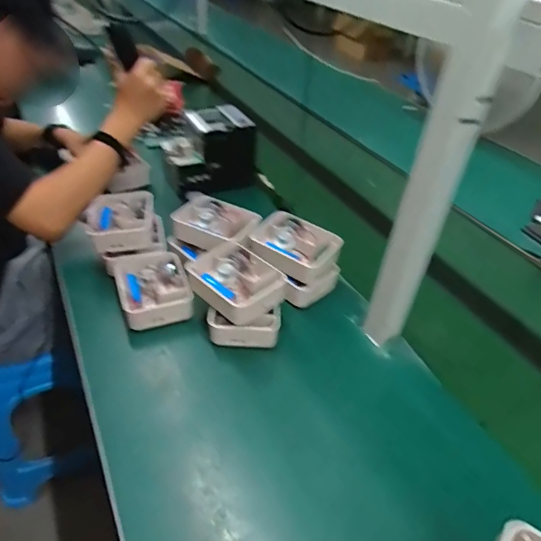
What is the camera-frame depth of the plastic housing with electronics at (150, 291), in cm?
70.9
